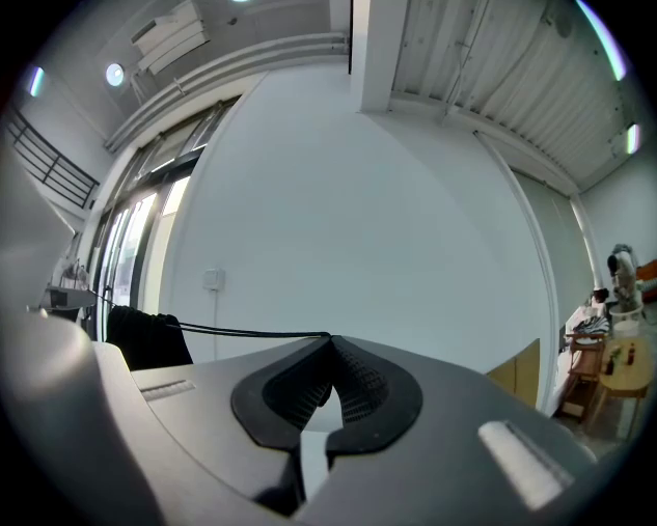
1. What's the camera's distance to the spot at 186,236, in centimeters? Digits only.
65.5
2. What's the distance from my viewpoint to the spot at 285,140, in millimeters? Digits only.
799
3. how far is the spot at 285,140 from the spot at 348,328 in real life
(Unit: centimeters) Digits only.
107.7
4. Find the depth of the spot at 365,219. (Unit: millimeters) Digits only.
631
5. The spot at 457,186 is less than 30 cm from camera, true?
No.
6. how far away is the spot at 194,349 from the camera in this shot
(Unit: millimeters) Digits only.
510
